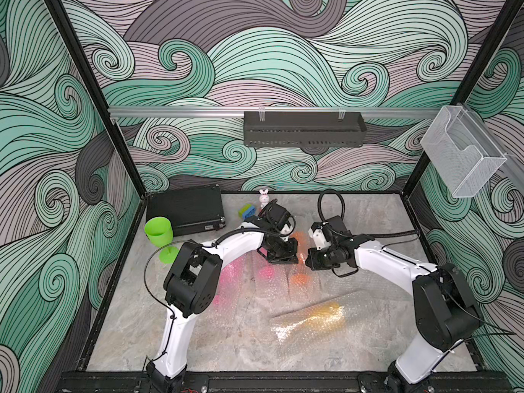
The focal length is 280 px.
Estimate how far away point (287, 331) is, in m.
0.778
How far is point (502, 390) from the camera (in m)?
0.761
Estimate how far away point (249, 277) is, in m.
0.969
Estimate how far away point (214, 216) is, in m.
1.066
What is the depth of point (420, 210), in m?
1.185
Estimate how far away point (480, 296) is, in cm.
86.8
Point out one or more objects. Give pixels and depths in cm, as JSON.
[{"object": "bubble wrap of yellow glass", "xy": [352, 321], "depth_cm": 80.3}, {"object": "yellow wine glass wrapped", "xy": [331, 316], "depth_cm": 79.5}, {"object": "black front mounting rail", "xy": [449, 384], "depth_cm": 76.2}]
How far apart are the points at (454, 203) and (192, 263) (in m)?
0.926
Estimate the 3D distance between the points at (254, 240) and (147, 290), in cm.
27.6
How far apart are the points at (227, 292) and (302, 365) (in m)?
0.300
